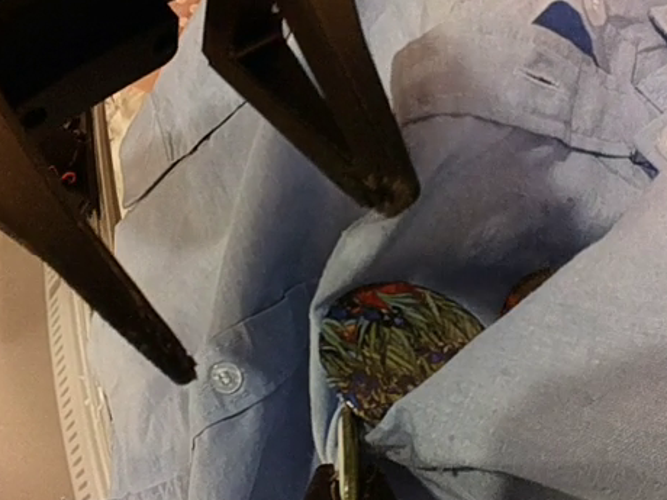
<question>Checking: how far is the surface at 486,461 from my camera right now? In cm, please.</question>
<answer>The camera is 7 cm from the surface at 486,461.</answer>
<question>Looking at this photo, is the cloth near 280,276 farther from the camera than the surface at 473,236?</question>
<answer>yes</answer>
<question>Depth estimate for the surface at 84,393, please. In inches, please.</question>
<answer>About 14 in.</answer>
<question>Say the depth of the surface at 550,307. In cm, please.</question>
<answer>8 cm.</answer>
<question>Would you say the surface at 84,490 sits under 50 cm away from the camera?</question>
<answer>yes</answer>
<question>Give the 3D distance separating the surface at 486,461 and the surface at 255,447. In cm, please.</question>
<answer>Around 11 cm.</answer>
